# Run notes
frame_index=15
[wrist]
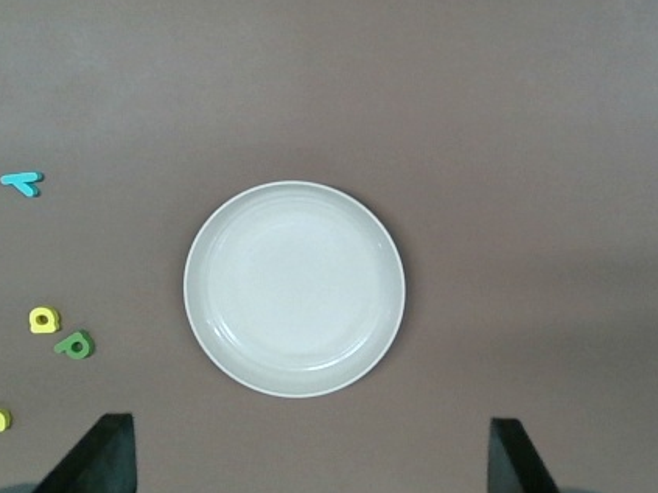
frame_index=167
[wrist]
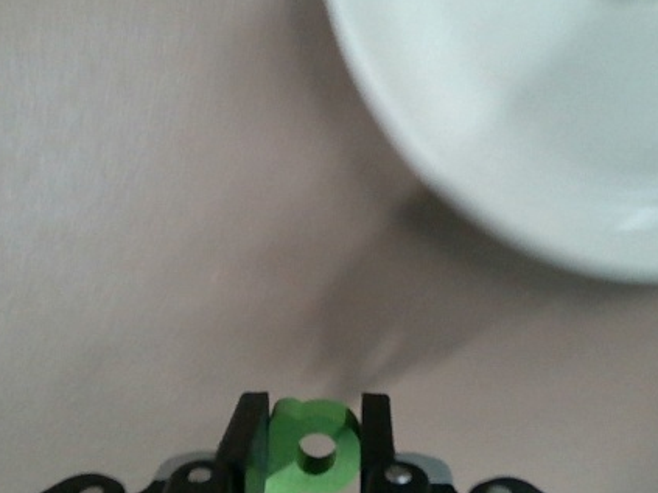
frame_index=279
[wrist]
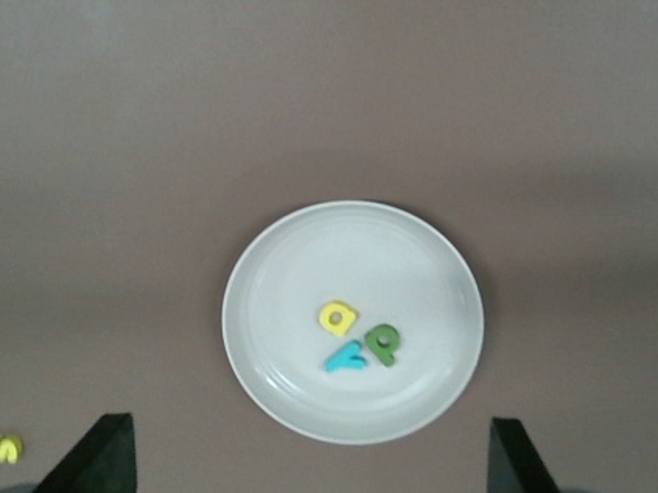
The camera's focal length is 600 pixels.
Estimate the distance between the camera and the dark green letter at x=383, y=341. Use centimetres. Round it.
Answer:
48
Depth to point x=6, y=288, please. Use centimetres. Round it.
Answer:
50
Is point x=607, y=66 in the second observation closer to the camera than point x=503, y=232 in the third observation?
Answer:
Yes
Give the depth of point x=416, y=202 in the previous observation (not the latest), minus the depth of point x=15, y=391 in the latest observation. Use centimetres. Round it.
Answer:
-35
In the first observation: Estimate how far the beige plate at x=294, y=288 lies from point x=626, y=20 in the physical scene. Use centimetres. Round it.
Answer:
38
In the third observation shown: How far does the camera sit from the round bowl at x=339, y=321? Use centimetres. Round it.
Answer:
48
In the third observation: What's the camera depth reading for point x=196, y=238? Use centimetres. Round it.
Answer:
48
